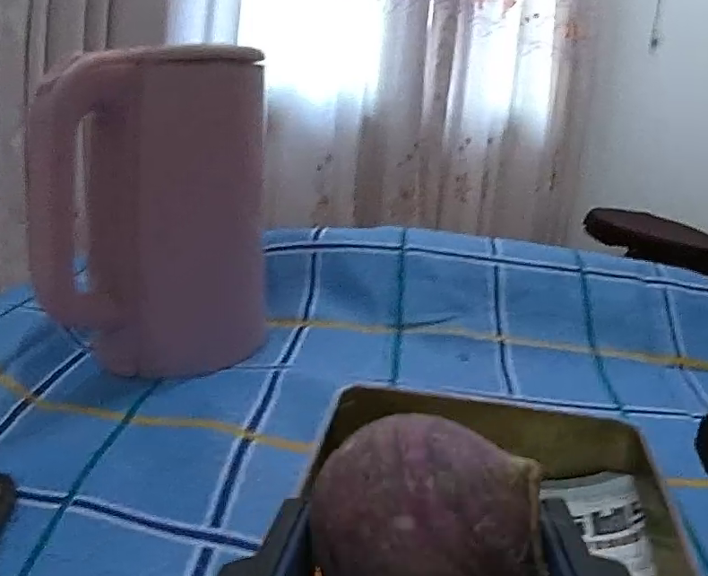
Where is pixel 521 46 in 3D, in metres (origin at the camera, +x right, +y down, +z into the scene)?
(0.612, -0.964, 1.924)

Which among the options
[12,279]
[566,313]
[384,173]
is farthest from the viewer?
[384,173]

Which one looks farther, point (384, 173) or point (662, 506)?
point (384, 173)

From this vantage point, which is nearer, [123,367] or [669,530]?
[669,530]

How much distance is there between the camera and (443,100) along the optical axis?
5.071 ft

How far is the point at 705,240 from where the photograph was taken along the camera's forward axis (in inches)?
74.78

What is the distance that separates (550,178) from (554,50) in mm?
572

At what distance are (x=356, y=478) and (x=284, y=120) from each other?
47.75 inches

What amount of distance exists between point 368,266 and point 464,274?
80mm

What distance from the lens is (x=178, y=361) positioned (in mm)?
350

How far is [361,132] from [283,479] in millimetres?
1244

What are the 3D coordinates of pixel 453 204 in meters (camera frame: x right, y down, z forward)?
(0.321, -0.279, 1.765)

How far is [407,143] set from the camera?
1427 mm

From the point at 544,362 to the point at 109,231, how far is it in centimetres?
31.7

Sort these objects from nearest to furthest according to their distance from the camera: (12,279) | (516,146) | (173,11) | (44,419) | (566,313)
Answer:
(44,419)
(566,313)
(12,279)
(173,11)
(516,146)

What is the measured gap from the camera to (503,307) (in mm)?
432

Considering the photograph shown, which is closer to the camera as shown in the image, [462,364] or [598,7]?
[462,364]

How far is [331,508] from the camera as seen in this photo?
0.095 m

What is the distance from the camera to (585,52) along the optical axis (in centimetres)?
217.8

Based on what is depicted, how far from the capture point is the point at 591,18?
6.976 ft

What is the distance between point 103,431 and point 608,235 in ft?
6.744

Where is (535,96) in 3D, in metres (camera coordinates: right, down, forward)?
(0.697, -0.789, 2.023)

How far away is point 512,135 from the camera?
6.709ft
